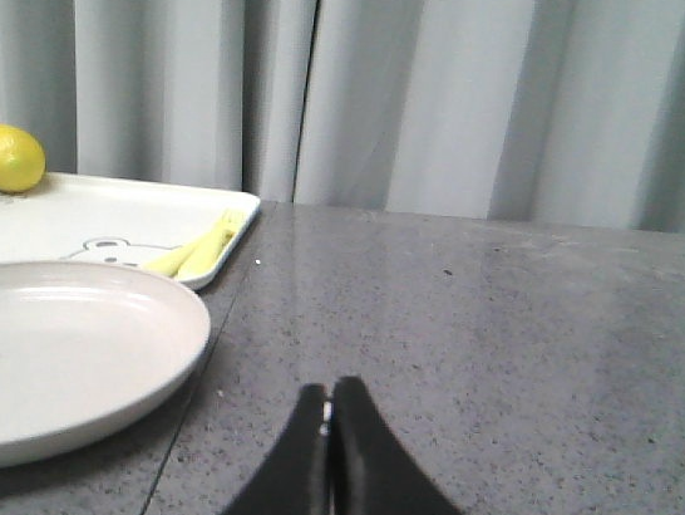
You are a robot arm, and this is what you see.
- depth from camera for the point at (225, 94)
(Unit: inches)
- 26.3 in
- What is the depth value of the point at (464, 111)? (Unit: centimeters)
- 68.8 cm
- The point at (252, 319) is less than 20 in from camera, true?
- yep
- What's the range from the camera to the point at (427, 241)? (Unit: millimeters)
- 604 mm
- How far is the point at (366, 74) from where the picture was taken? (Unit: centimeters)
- 68.2 cm
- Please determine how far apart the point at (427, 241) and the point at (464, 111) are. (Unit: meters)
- 0.177 m
